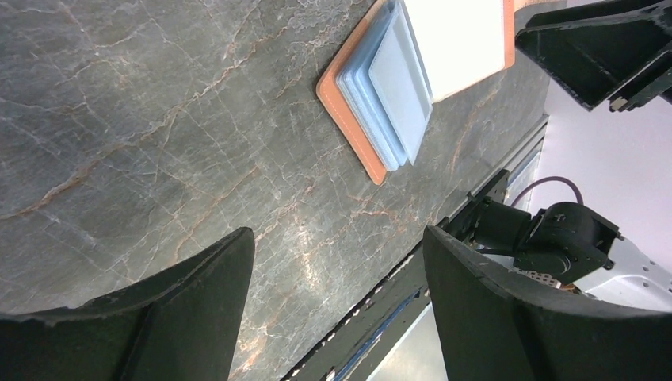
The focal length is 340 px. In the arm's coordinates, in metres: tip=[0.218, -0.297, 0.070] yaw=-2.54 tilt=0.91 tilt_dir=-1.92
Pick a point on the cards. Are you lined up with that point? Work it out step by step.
Cards: at (388, 88)
Where the gripper would land if lowered vertically: (255, 195)
Gap right in the picture ≈ 0.088 m
Gap up in the picture ≈ 0.051 m
Picture right, in the arm's axes = (cos(yaw), sin(yaw)) = (cos(-2.54), sin(-2.54)) = (-0.824, -0.566)
Picture up, in the arm's axes = (-sin(yaw), cos(yaw)) = (0.566, -0.824)
Move = gap right · picture right + gap up · picture up = 0.088 · (-0.824, -0.566) + 0.051 · (0.566, -0.824) = (-0.044, -0.092) m
Target = tip + move = (0.218, -0.297) + (-0.044, -0.092) = (0.174, -0.389) m
Length of the move = √((-0.044)² + (-0.092)²) = 0.102 m
Lined up (within 0.02 m)? 0.102 ≥ 0.02, so no
